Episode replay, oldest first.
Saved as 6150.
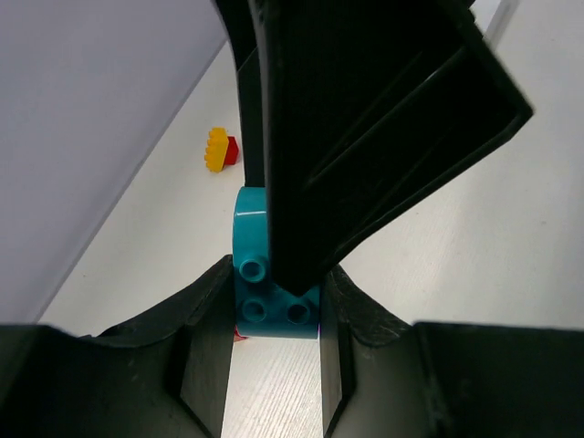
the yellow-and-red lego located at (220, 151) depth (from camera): 53.2 cm
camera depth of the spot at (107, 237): 58.8 cm
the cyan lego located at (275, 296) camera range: 12.4 cm
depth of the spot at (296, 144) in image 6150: 8.7 cm
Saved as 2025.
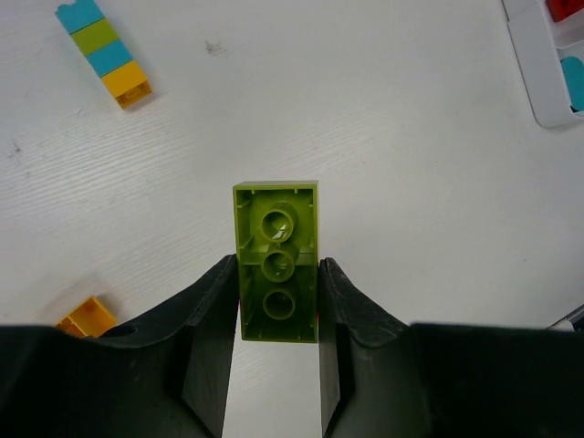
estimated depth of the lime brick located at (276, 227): 13.9 cm
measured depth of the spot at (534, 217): 42.4 cm
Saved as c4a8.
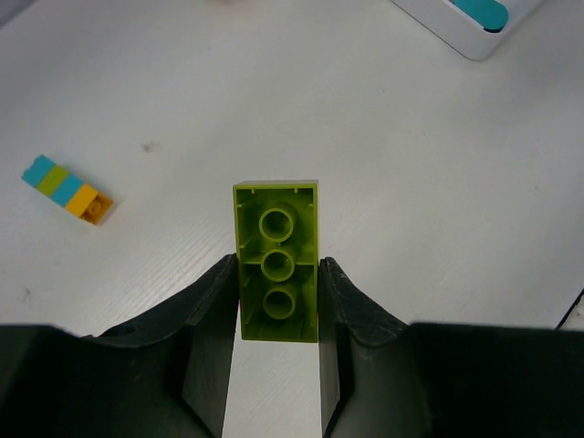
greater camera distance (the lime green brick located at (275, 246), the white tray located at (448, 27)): The white tray
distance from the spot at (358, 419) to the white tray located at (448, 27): 45.7 cm
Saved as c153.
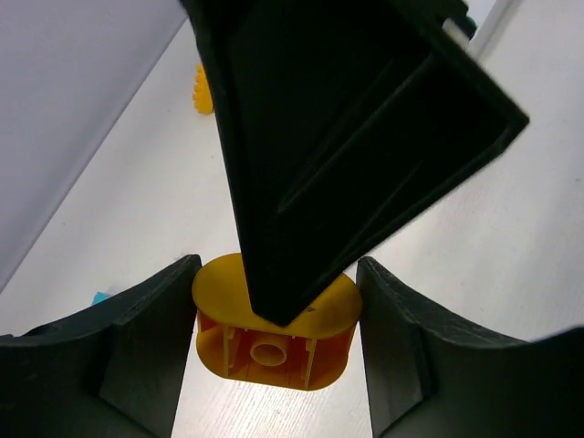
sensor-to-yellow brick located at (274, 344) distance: 11.6 cm
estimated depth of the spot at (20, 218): 55.0 cm
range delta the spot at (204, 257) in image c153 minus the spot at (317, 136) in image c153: 34.8 cm
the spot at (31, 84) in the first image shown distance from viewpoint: 48.3 cm
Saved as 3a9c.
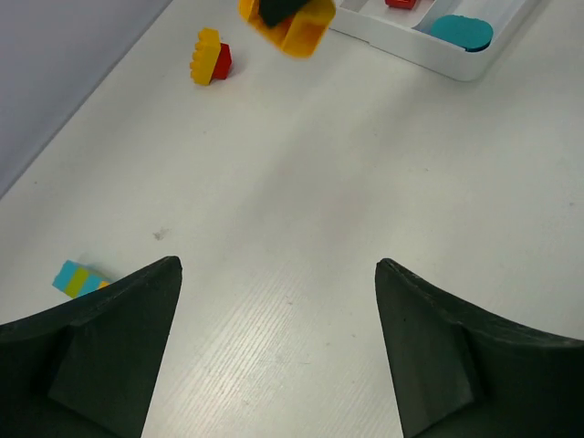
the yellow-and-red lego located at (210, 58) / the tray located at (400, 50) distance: 22.8 cm
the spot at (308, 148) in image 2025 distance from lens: 35.7 cm
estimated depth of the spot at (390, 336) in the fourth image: 9.4 cm
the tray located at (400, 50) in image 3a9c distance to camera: 40.6 cm
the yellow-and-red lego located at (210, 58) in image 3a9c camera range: 43.9 cm
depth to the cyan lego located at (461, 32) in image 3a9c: 36.9 cm
